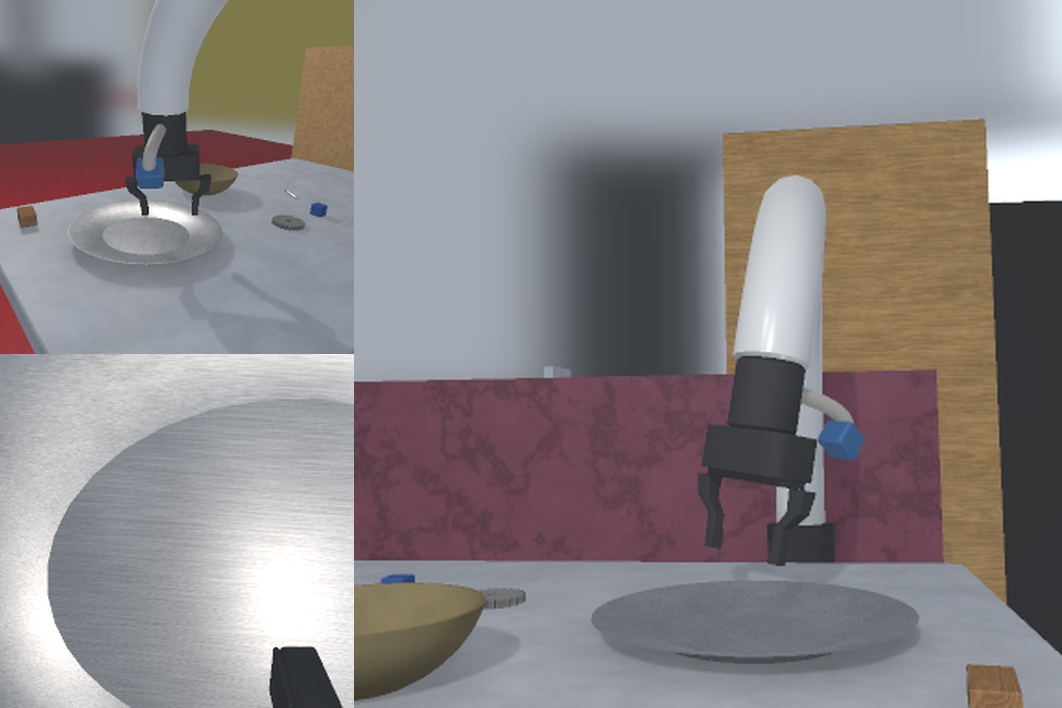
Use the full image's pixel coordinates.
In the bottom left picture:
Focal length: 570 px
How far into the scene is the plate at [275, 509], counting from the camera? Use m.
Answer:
about 0.148m
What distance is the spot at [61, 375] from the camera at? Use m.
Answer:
about 0.122m
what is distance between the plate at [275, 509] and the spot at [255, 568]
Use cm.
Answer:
about 2.1cm
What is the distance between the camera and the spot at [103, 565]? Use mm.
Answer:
about 164mm
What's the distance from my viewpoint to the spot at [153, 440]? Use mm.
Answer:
about 139mm
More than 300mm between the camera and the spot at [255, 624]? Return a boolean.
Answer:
false
